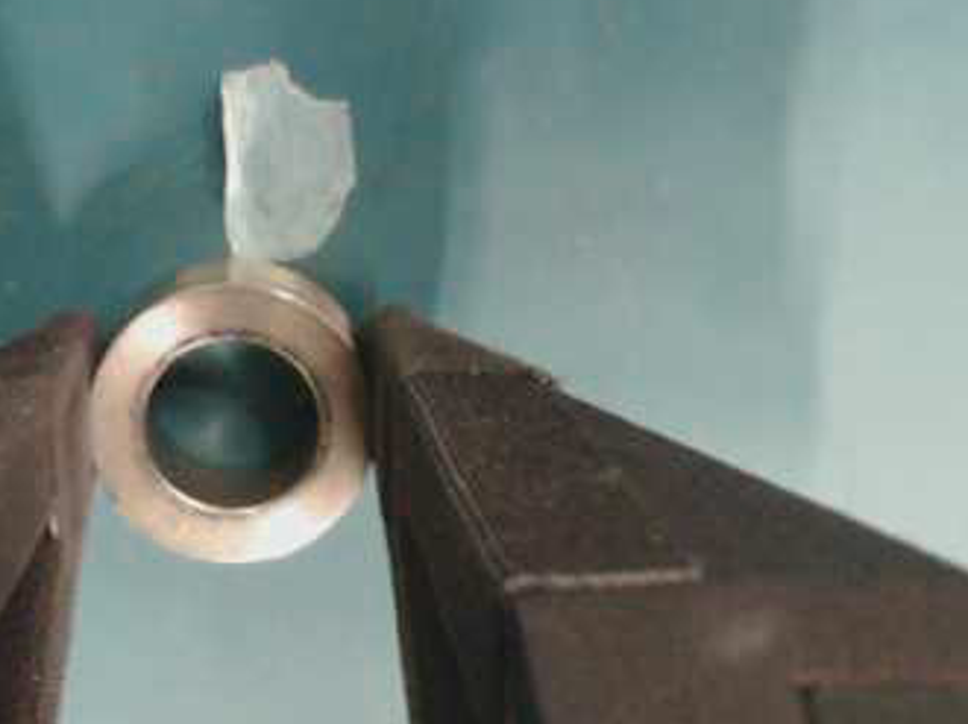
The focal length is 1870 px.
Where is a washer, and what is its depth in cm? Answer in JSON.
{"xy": [233, 414], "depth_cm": 17.8}
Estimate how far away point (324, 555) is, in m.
0.174
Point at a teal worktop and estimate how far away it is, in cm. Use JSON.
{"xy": [904, 19], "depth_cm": 16.4}
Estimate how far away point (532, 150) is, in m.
0.166
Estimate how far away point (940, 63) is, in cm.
16.5
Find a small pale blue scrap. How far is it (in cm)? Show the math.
Location: (283, 159)
Edges: (287, 65), (292, 258)
Apparent span = sqrt((292 - 287)^2 + (258 - 65)^2) = 193 px
Physical span ≈ 1.7 cm
Distance = focal length * physical span / apparent span = 1870 * 1.7 / 193 = 16.5 cm
